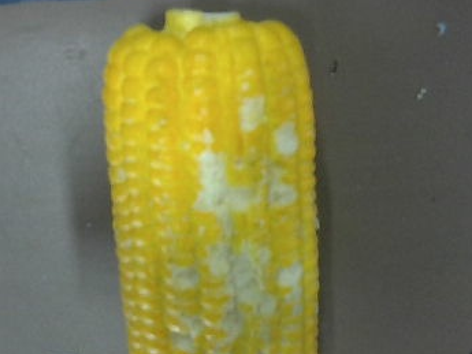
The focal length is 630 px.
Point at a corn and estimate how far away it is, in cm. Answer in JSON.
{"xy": [208, 107], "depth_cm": 13.8}
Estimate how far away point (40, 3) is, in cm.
17.6
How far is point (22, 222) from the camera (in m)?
0.189
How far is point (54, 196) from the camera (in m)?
0.187
